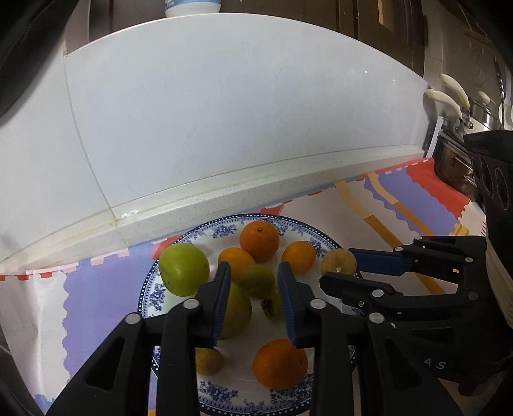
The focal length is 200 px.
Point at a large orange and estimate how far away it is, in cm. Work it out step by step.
Pixel: (259, 239)
Edge pixels: (245, 226), (275, 252)
Size in pixels = √((275 - 245)² + (252 - 226)²) = 40 px
Actual size ≈ 4.0 cm
Depth = focal length × actual size / size in pixels = 200 × 4.0 / 40 = 20.0 cm
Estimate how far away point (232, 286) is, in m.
0.144
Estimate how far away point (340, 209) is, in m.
0.263
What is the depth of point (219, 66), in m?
0.144
